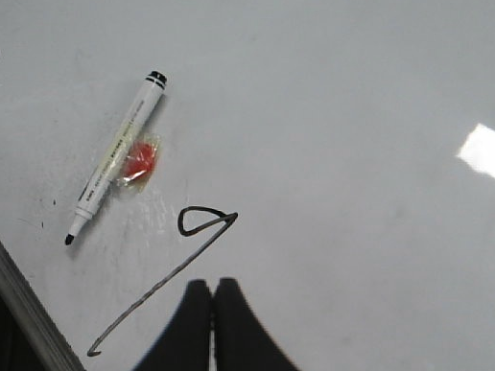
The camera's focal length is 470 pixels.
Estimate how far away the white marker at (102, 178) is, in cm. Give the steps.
Real span ≈ 14.7 cm
Edge pixels: (66, 244), (161, 74)
Apparent span = √((161 - 66)² + (244 - 74)²) = 195 px
Distance from the camera = focal length · real span / apparent span = 470 · 14.7 / 195 = 35.4 cm
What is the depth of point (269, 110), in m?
0.337
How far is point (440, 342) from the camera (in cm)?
25.1
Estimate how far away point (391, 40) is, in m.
0.320
